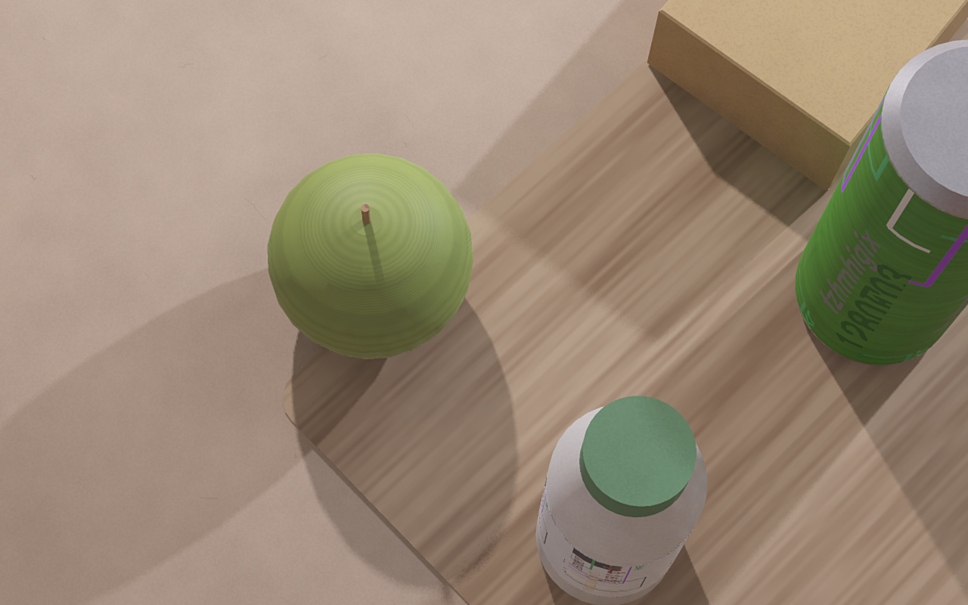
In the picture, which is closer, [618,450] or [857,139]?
[618,450]

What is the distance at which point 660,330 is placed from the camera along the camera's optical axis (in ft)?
1.943

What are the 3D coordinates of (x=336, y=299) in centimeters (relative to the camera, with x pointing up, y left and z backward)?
(0.1, 4.4, -53.9)

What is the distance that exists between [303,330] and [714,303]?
0.139 m

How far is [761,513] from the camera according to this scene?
57.2cm

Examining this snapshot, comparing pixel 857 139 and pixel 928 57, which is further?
pixel 857 139

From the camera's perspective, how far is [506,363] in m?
0.587

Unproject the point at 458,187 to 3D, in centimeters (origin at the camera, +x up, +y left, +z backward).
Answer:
(3.9, 0.9, -60.9)

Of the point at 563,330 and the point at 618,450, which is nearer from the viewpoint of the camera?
the point at 618,450

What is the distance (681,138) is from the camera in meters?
0.616

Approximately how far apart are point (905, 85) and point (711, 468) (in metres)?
0.156

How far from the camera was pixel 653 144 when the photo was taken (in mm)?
615

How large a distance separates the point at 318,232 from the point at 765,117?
0.161 m

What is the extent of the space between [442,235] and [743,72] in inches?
4.65

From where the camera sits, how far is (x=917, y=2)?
23.29 inches

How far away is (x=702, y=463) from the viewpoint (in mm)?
499

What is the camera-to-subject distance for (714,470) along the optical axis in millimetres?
577
